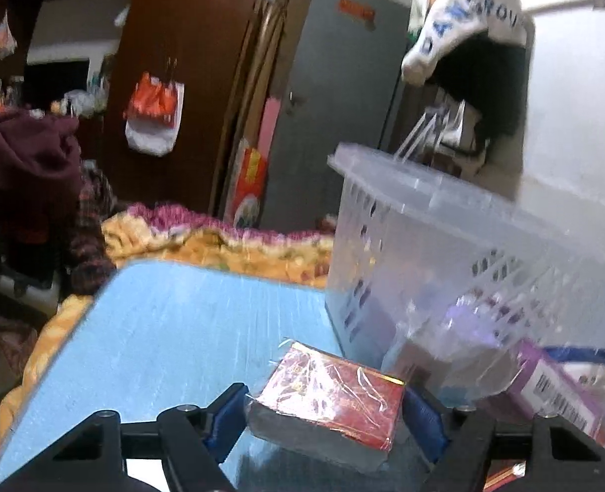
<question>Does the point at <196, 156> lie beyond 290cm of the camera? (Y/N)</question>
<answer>N.</answer>
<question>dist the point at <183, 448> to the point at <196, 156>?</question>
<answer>Around 227.7cm.</answer>
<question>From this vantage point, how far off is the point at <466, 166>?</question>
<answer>Around 135.5cm.</answer>
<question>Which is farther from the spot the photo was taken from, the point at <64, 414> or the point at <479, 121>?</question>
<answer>The point at <479, 121>.</answer>
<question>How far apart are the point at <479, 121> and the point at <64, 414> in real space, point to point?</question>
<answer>Around 137.0cm.</answer>
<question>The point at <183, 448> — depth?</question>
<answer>Around 7.5cm.</answer>
